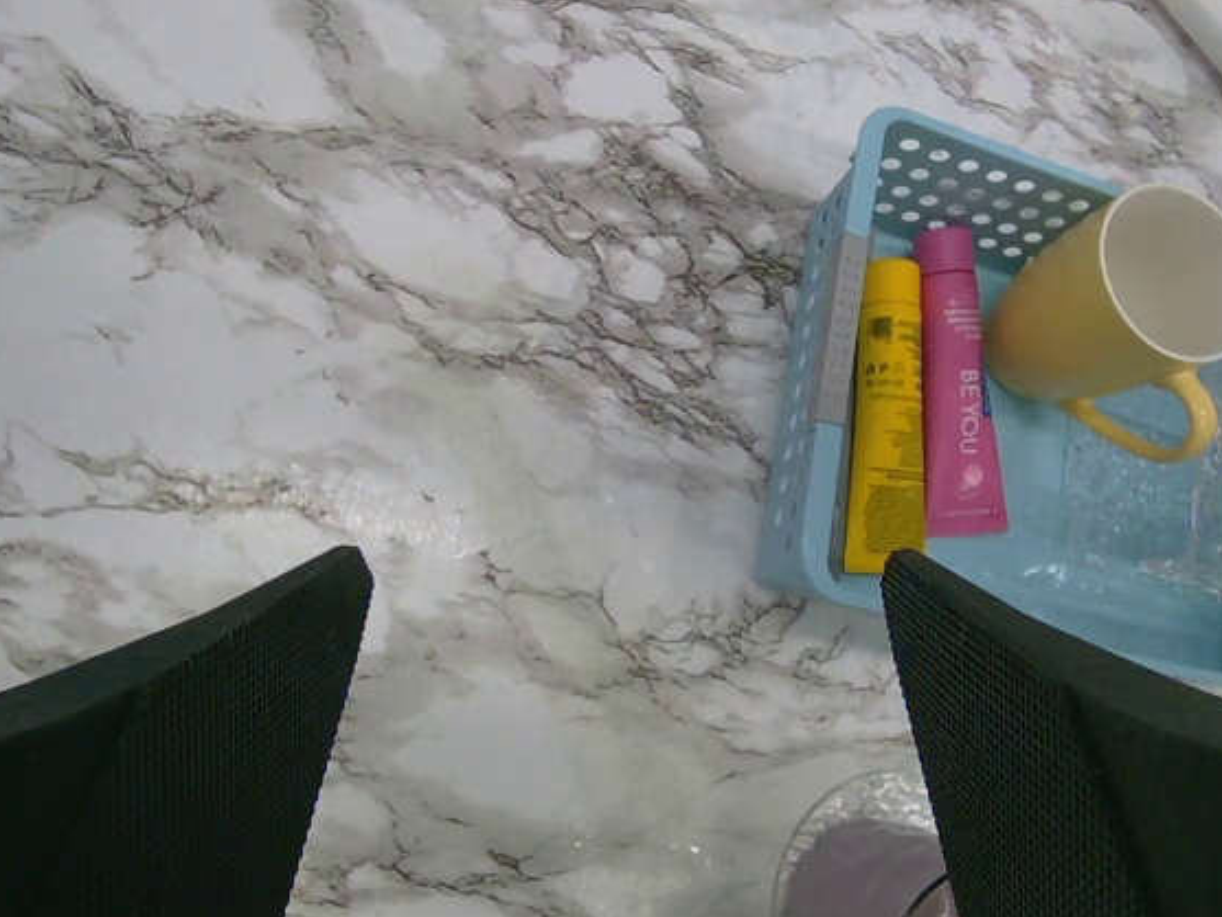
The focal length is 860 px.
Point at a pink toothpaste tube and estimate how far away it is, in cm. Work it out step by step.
Pixel: (966, 503)
Edge pixels: (955, 226), (967, 533)
Size in pixels = √((967 − 955)² + (533 − 226)²) = 307 px
Physical size ≈ 14.9 cm
Depth = focal length × physical size / size in pixels = 860 × 14.9 / 307 = 41.7 cm
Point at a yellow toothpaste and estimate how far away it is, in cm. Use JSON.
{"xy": [887, 444], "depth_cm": 39.8}
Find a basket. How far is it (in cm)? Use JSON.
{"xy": [1130, 553], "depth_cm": 45.2}
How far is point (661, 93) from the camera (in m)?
0.426
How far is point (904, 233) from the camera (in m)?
0.439
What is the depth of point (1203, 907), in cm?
6.4
